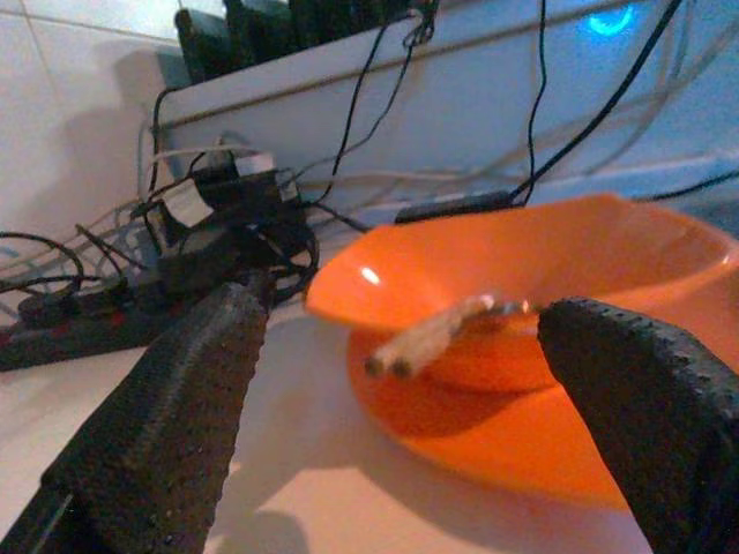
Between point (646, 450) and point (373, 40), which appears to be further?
point (373, 40)

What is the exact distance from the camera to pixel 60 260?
0.520 m

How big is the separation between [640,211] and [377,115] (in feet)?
1.216

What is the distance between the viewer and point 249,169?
21.83 inches

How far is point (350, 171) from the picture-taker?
0.592 m

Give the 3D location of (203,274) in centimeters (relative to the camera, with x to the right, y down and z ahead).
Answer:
(-13.9, -0.4, 38.5)

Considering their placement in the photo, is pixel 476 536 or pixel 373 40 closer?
pixel 476 536

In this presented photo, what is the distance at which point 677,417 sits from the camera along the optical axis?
0.208ft

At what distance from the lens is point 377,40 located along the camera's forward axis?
508 millimetres

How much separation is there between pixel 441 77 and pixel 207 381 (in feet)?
1.663

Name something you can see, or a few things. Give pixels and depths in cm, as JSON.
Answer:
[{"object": "power strip", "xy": [69, 328], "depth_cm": 40.9}]

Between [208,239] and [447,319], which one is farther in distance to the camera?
[208,239]

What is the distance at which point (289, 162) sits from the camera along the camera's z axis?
622 millimetres

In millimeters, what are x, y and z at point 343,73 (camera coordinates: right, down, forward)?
(-34, -238, 540)

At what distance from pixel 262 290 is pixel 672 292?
324mm

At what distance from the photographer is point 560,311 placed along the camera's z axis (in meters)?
0.099

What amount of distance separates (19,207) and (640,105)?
659 mm

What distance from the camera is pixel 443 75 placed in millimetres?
508
